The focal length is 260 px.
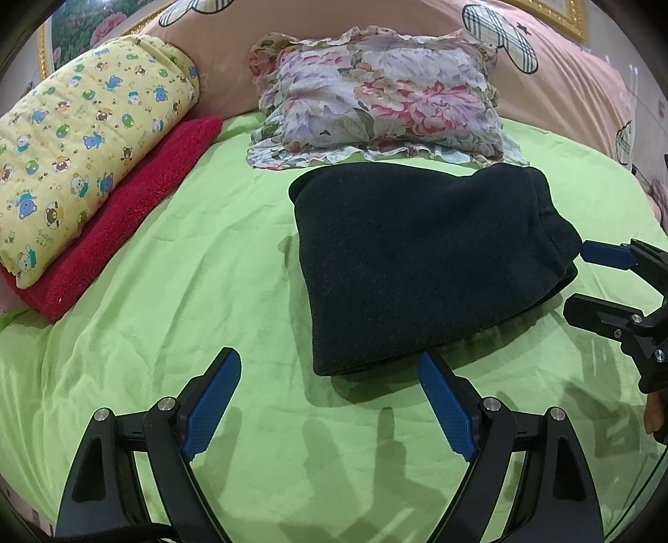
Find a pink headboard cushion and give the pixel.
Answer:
(555, 96)

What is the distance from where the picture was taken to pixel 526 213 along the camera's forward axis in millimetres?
159

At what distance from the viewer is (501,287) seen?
145 millimetres

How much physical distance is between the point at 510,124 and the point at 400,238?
0.486 m

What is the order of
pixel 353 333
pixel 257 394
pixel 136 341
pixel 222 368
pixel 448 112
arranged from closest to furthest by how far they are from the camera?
pixel 222 368
pixel 353 333
pixel 257 394
pixel 136 341
pixel 448 112

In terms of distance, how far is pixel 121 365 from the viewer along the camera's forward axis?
0.166 metres

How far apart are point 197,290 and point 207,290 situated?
0.036 ft

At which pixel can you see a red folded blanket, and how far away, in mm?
(125, 217), 266 mm

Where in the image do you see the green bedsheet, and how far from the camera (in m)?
[175,293], 0.210 m

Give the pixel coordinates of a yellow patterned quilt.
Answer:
(84, 138)

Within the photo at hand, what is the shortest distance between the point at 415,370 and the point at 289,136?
363mm

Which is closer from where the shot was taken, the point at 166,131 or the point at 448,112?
the point at 448,112

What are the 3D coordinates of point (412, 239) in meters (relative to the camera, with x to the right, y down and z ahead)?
(0.056, -0.027, 0.165)

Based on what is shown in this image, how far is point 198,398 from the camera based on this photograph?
75 millimetres

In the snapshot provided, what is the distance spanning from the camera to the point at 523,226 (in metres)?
0.158

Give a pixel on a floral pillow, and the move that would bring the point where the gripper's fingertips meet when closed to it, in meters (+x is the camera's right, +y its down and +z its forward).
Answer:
[384,96], offset (0.083, -0.308, 0.176)

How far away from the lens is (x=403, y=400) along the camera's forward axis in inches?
5.84

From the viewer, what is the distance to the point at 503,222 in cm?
15.7

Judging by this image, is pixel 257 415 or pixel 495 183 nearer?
pixel 257 415

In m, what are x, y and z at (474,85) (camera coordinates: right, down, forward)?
(0.240, -0.321, 0.282)

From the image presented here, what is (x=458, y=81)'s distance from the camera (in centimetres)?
27.9

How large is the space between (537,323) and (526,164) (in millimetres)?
320
